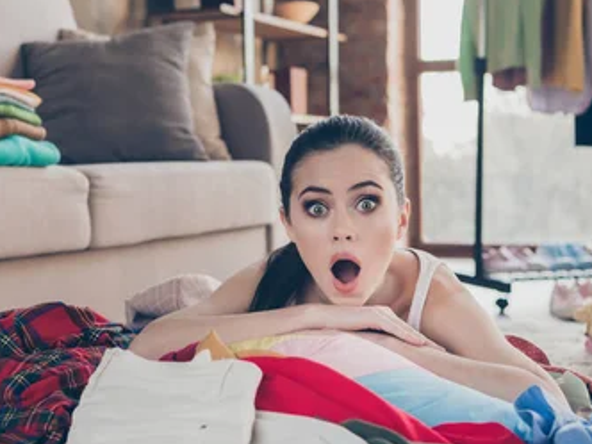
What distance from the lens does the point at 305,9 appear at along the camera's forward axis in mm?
4448

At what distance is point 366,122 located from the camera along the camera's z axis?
1334 millimetres

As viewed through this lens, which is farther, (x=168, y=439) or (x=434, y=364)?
(x=434, y=364)

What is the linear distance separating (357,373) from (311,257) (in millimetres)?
265

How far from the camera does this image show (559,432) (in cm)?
79

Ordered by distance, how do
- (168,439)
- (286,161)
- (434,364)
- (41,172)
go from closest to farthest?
1. (168,439)
2. (434,364)
3. (286,161)
4. (41,172)

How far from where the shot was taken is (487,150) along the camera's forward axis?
506cm

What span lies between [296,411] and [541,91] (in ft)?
9.00

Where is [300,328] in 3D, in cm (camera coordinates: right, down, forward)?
(1, 14, 119)

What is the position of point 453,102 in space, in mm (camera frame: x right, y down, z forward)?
(874, -662, 5032)

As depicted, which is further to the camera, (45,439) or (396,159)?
(396,159)

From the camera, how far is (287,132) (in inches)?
124

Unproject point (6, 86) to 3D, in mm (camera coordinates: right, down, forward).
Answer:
(-684, -320, 2128)

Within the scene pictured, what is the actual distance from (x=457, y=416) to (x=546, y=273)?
256cm

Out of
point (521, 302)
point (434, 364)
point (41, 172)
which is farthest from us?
point (521, 302)

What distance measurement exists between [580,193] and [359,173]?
155 inches

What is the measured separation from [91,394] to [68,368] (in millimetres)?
210

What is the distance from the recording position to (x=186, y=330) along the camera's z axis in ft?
4.20

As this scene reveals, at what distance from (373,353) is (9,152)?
1244 mm

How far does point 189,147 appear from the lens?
9.14 ft

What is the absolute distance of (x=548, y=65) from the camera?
10.7 feet

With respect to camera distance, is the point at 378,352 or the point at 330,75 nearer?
the point at 378,352

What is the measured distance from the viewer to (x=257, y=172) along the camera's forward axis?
286cm
